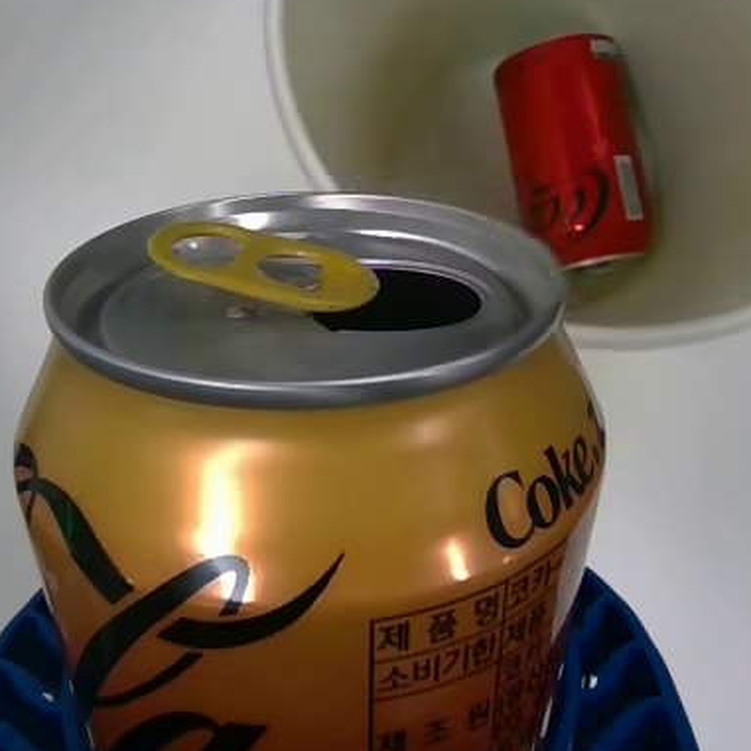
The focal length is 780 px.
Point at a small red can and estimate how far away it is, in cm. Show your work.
Location: (576, 148)
Edges: (553, 41), (597, 265)
Size in the image = √((597 − 553)² + (265 − 41)²) = 228 px
Physical size ≈ 11.6 cm
Distance = focal length × physical size ÷ size in the image = 780 × 11.6 ÷ 228 = 39.7 cm
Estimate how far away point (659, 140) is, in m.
0.426
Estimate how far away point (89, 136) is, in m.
0.500
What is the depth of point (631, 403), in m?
0.456
